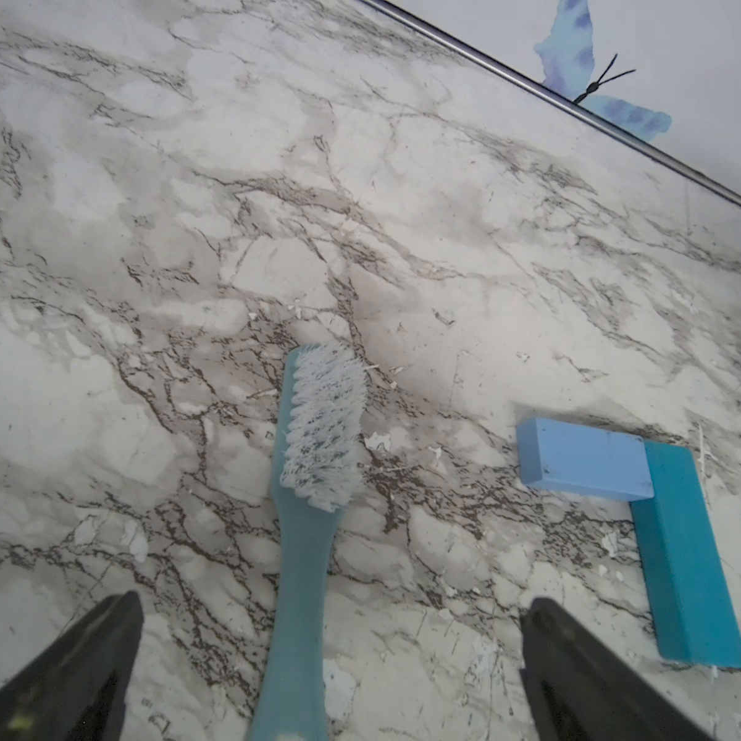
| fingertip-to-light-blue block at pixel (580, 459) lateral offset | 12.1 centimeters to the right. |
